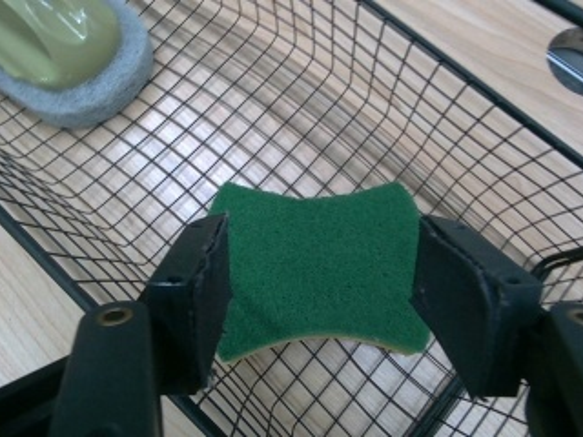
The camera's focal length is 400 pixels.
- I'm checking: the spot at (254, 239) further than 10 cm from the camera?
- Yes.
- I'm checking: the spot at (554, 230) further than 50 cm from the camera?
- No.
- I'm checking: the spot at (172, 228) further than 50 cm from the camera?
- No.
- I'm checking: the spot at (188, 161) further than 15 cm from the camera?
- Yes.
